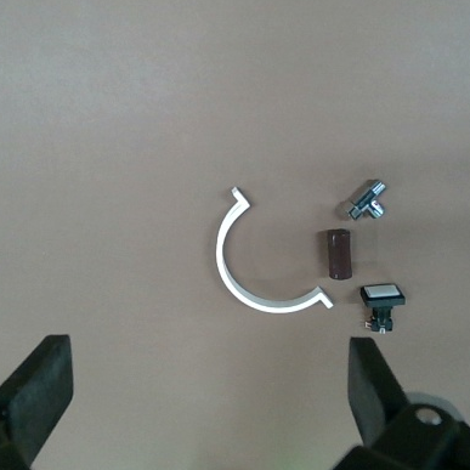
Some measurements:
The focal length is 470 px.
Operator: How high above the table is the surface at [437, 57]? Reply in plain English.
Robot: Its height is 0.0cm.
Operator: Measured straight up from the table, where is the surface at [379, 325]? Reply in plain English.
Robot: It's 2.0cm up.
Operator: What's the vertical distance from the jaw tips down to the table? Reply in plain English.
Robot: The drop is 45.0cm.
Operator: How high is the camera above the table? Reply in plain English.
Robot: It's 60.3cm up.
